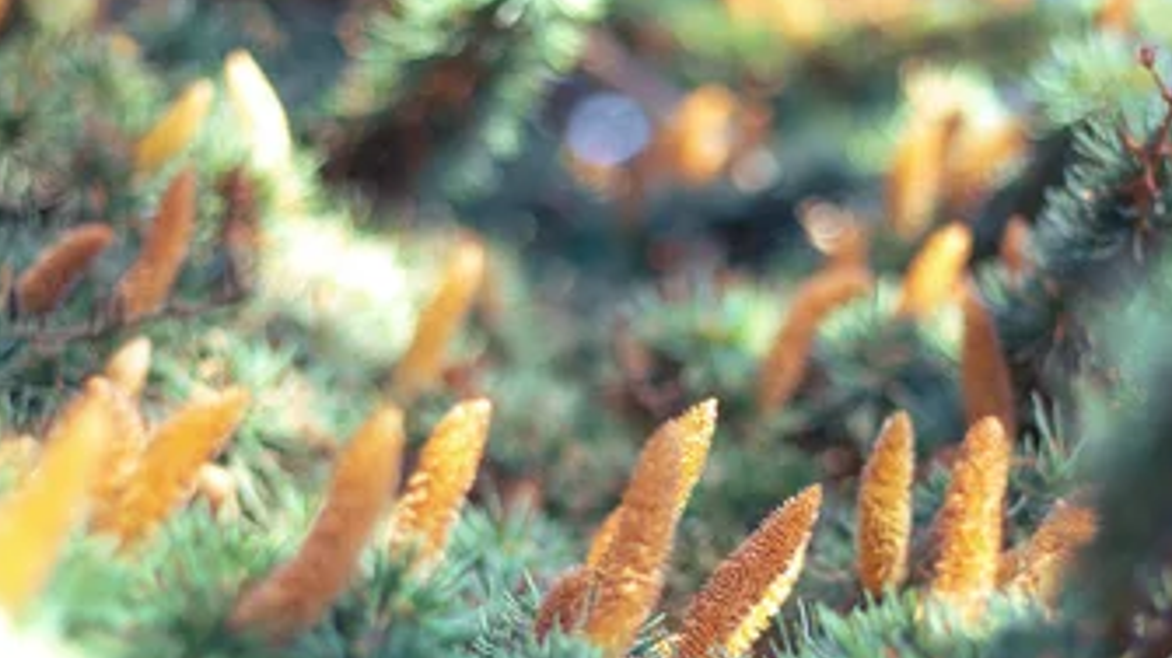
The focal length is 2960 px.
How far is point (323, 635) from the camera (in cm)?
53.2
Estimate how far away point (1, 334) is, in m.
0.723
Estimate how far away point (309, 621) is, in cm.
52.9
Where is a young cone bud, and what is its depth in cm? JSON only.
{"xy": [638, 547], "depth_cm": 58.6}
